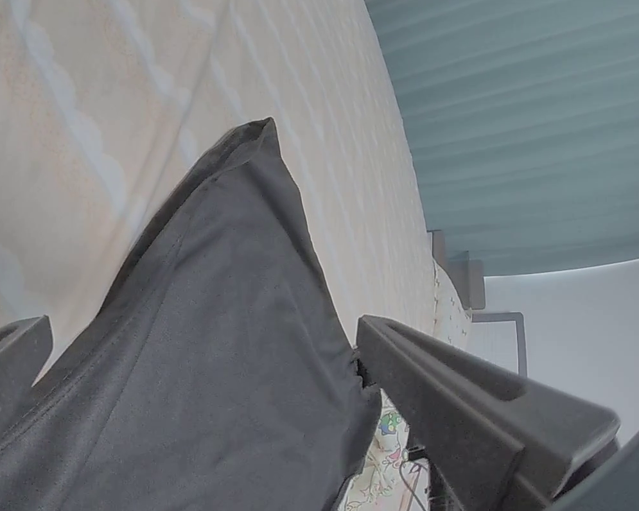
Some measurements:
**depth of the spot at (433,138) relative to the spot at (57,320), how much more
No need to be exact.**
150 cm.

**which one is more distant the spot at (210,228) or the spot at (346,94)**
The spot at (346,94).

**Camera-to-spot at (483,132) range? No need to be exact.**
154 cm.

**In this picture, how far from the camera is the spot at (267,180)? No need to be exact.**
27 cm.

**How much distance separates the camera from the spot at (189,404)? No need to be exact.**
22 cm.

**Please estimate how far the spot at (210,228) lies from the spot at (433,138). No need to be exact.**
164 cm.

